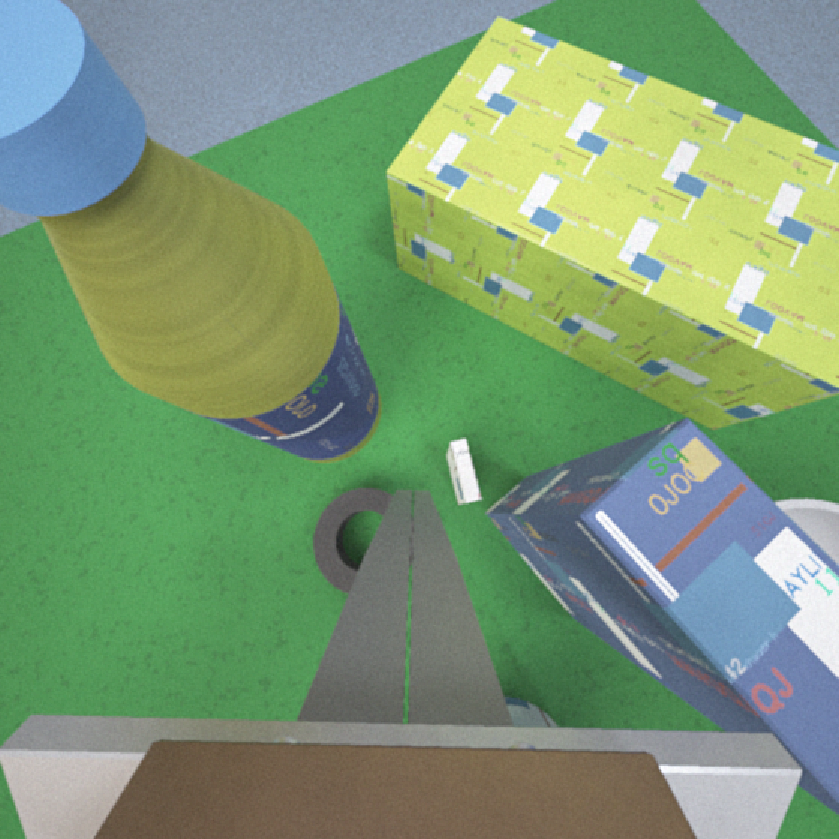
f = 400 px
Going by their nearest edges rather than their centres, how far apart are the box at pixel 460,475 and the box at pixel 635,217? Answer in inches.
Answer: 3.6
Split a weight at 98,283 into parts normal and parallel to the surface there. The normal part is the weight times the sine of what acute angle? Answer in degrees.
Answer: 28
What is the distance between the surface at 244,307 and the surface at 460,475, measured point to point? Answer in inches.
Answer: 4.9
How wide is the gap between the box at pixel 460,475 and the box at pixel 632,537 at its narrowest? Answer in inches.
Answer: 0.4
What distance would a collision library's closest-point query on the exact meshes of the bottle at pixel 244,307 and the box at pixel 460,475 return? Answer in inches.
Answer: 1.8
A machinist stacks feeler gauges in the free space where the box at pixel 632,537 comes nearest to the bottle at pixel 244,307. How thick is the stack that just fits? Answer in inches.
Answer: 3.2
